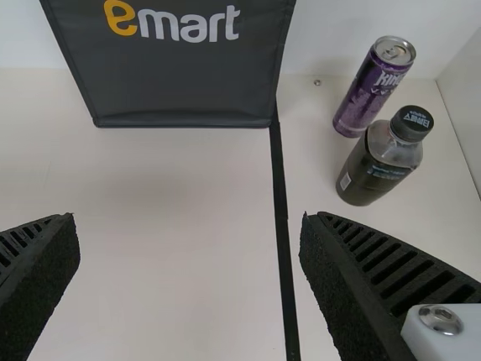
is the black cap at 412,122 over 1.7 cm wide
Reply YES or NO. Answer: YES
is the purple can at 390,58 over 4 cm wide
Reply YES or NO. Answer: YES
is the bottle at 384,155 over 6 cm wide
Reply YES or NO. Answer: YES
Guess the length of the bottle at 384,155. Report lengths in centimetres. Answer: 16.5 cm
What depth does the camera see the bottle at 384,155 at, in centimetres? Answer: 38.5 cm
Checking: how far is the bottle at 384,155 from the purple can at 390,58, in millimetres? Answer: 136 mm
